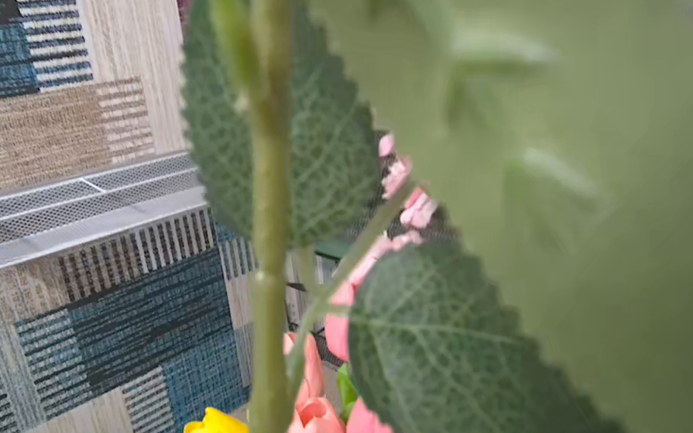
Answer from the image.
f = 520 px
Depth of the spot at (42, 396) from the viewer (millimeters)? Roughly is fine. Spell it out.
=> Six hundred forty-eight millimetres
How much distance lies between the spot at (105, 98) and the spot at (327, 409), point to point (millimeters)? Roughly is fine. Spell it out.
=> Five hundred sixty-nine millimetres
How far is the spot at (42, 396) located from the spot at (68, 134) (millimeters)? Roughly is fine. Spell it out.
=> Three hundred thirty-six millimetres
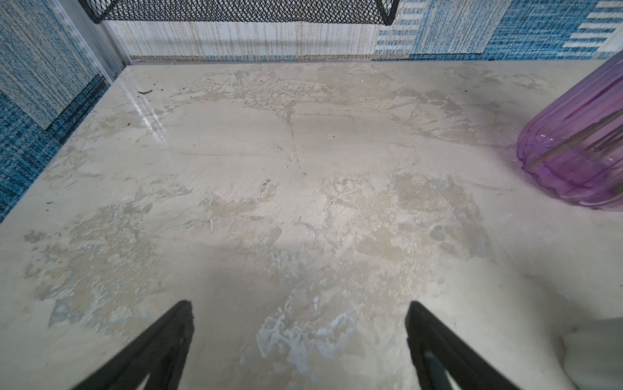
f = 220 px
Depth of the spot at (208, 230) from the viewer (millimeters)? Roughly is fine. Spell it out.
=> One hundred eighty-six millimetres
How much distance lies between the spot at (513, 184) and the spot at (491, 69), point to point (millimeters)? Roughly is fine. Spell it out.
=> Two hundred thirty-one millimetres
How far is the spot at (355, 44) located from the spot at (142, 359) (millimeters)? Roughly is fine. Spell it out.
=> Four hundred fourteen millimetres
